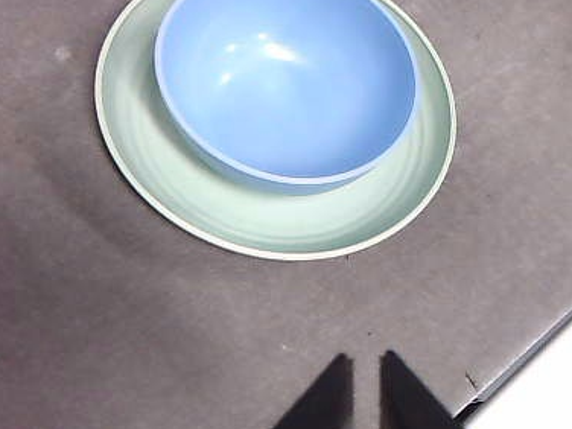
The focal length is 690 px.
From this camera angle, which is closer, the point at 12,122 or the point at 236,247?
the point at 236,247

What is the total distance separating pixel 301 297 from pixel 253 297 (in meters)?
0.03

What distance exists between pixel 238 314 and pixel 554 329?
7.09 inches

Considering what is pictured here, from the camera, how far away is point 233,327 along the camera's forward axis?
355 millimetres

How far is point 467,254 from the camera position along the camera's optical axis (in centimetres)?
39.1

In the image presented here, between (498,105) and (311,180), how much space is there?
0.16m

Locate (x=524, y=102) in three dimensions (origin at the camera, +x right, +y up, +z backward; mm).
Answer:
(157, 74, -442)

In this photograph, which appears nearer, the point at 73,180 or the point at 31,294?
the point at 31,294

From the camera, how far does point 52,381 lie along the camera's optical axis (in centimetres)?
33.3

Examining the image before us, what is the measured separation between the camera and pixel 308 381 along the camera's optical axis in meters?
0.35

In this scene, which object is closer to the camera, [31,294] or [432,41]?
[31,294]

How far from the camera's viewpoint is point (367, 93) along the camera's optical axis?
1.330 feet

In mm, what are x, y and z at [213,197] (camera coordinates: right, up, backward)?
(-38, 9, -373)

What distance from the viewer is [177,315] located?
0.35 metres

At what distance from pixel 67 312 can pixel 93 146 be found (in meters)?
0.09

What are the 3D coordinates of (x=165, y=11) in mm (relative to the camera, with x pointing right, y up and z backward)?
(-69, 118, -412)

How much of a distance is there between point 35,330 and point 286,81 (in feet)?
0.63

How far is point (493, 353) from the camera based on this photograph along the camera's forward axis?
366 mm

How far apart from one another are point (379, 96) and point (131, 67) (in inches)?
5.48

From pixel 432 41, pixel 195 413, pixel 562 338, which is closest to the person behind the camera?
pixel 195 413

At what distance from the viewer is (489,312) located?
0.38m

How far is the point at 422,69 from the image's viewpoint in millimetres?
428

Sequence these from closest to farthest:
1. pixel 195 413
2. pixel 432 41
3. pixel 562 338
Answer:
pixel 195 413 → pixel 562 338 → pixel 432 41
